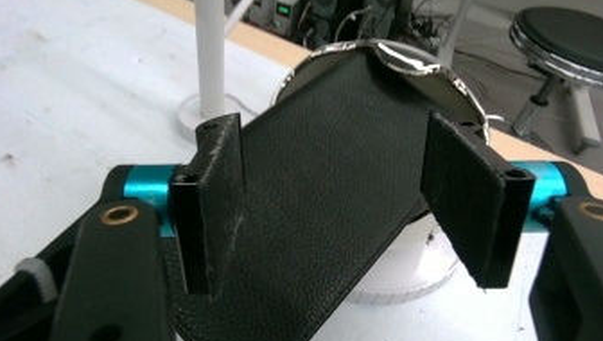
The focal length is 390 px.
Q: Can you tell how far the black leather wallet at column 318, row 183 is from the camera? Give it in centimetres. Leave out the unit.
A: 18.9
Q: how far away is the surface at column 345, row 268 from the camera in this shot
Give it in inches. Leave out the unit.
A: 6.5
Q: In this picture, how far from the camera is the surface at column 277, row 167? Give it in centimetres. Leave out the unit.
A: 19.1
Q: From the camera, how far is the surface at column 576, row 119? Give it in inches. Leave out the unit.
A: 58.8
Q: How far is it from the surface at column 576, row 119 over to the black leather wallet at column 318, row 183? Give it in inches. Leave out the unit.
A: 66.7
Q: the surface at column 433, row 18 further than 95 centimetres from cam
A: Yep.
